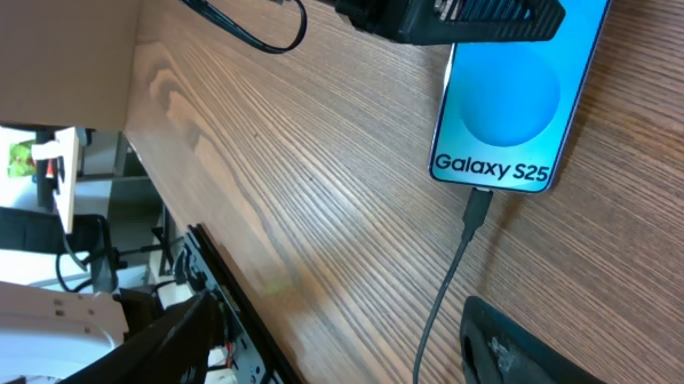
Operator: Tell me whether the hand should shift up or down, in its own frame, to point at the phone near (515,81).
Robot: Move the gripper up.
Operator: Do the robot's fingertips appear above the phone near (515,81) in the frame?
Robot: No.
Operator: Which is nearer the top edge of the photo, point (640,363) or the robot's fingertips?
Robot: The robot's fingertips are nearer the top of the photo than point (640,363).
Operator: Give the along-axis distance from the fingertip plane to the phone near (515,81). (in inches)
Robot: 4.8 in ahead.
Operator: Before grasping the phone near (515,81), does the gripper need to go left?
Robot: no
